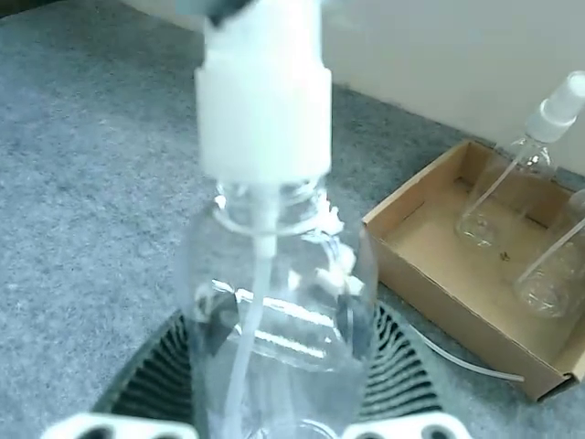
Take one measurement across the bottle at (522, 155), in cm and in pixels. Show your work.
Actual size ≈ 3.9 cm
Edges: (503, 142), (553, 175)
Size in the image = √((553 - 503)² + (175 - 142)²) = 60 px
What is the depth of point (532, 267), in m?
0.296
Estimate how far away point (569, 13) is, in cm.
33.5
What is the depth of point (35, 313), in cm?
27.0
